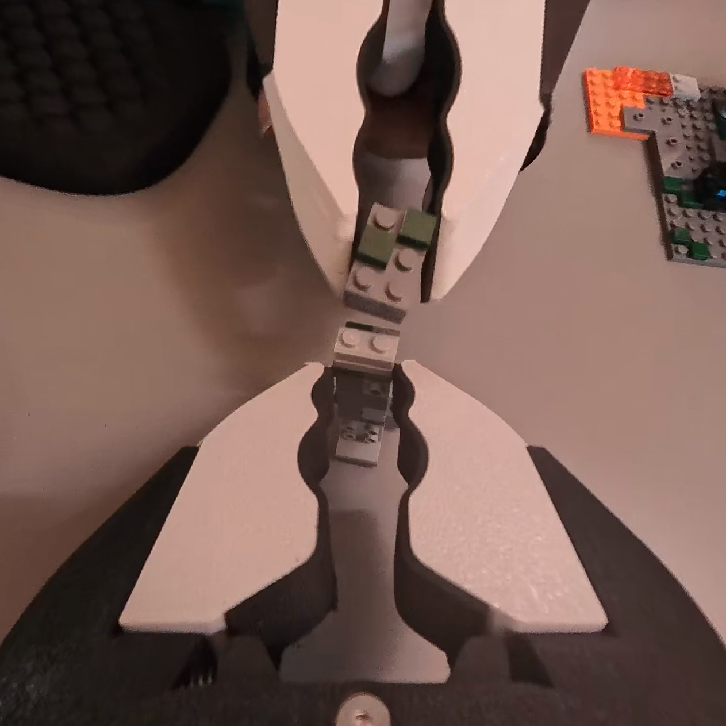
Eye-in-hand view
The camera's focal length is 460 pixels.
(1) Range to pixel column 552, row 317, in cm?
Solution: The depth is 21.3 centimetres.
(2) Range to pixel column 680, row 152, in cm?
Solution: The depth is 25.7 centimetres.
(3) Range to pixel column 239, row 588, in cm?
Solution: The depth is 6.5 centimetres.
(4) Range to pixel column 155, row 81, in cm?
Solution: The depth is 22.5 centimetres.
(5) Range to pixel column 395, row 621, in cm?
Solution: The depth is 15.3 centimetres.
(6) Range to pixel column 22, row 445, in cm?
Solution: The depth is 16.8 centimetres.
